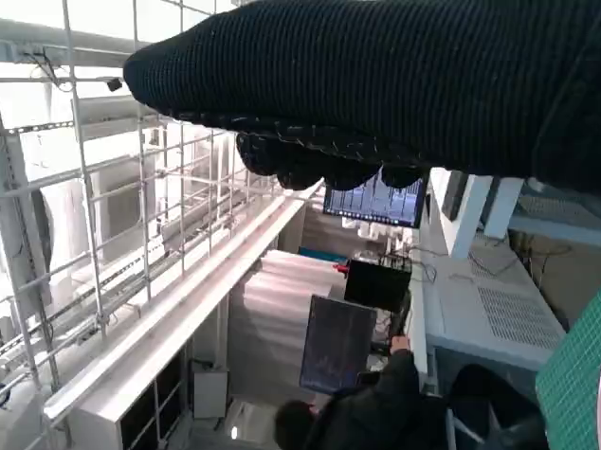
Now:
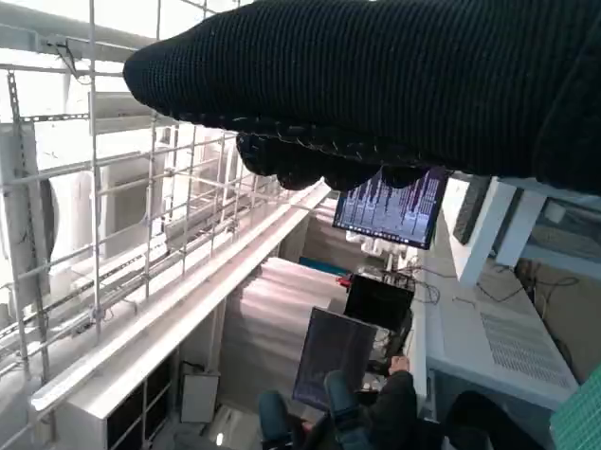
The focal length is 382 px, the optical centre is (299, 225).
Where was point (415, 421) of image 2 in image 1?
[418, 396]
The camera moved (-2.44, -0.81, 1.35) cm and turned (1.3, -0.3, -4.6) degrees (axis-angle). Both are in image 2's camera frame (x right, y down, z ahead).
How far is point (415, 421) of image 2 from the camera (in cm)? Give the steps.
Same point in image 1: (418, 396)
Lens distortion: small
Without the rotation = (418, 396) rotated by (-1.3, 0.3, 4.6) degrees = (407, 416)
Parallax in x = 407 - 415 = -8 px, too small to triangulate
Depth: about 129.9 cm
